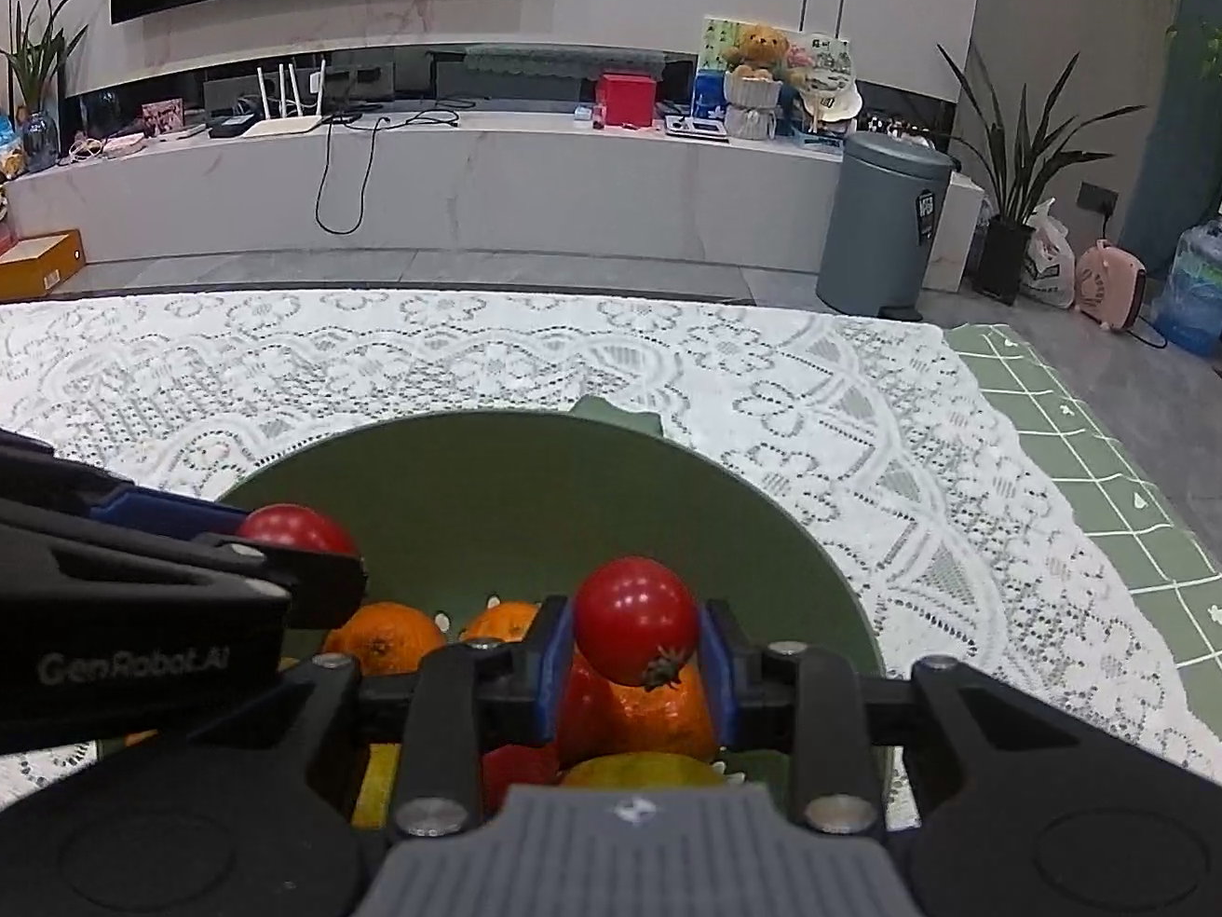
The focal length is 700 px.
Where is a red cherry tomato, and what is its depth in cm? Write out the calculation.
Location: (635, 610)
Opposite edges: (636, 557), (636, 686)
Apparent size = 686 - 557 = 129 px
True size ≈ 2.7 cm
Depth = focal length * true size / apparent size = 700 * 2.7 / 129 = 14.7 cm
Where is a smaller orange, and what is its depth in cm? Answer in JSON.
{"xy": [386, 636], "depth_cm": 20.3}
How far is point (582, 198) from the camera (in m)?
1.572
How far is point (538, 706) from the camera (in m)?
0.095
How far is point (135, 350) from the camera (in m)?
0.401
